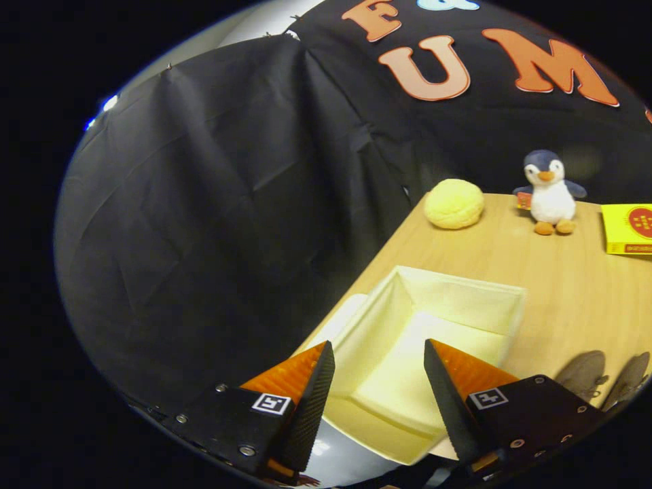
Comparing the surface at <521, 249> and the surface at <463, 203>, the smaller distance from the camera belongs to the surface at <521, 249>.
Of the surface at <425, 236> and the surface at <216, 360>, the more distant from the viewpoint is the surface at <216, 360>.
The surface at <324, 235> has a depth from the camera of 35.6 in.
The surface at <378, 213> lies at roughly 41.0 in from the camera.
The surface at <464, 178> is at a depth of 28.8 in.
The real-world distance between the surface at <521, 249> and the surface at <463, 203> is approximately 7.7 in.
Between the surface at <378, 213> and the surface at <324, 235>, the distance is 12.5 in.
